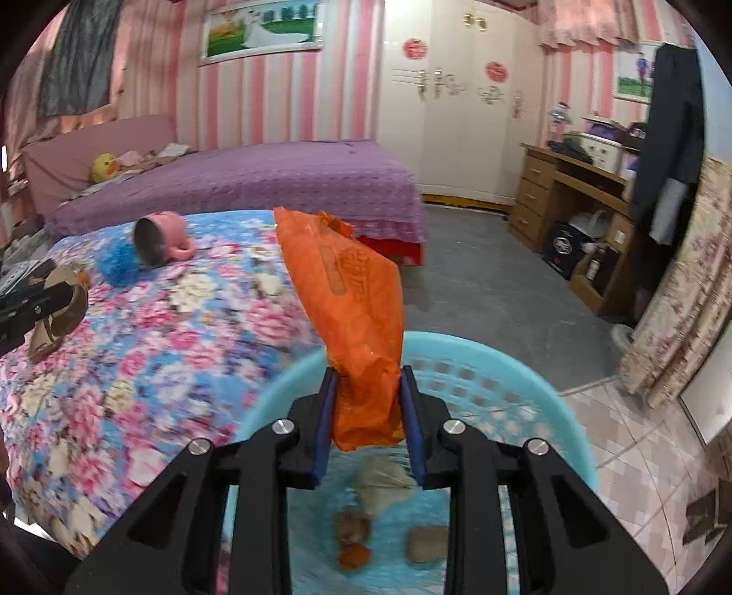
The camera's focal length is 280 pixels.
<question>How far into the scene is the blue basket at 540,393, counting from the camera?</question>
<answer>19.3 cm</answer>
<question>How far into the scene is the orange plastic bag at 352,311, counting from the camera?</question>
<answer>12.1 cm</answer>
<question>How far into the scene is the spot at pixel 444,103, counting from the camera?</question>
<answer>188.2 cm</answer>
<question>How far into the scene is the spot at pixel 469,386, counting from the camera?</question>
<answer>24.4 cm</answer>
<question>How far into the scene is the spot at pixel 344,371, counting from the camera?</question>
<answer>11.1 cm</answer>
